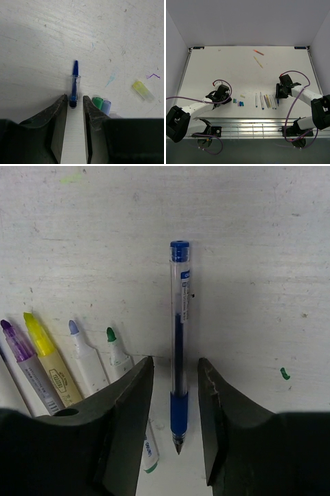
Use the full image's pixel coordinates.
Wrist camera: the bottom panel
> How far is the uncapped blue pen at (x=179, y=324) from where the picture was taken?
13.5 cm.
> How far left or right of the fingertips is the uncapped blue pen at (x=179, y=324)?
Right: 0.3 cm.
